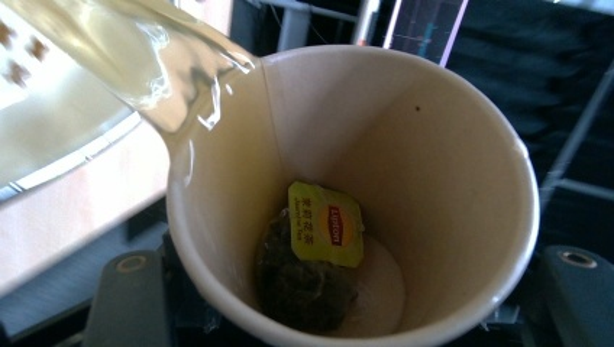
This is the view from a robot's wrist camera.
Compute the depth of pixel (613, 143) in camera coordinates. Answer in a sentence. Answer: Pixel (613, 143) is at a depth of 1.52 metres.
Does pixel (451, 15) fall at a range of less than 0.8 metres from the camera? Answer: No
Next, the distance between pixel (451, 15) and pixel (55, 60). Answer in a sentence. Answer: The distance separating pixel (451, 15) and pixel (55, 60) is roughly 1.68 metres.
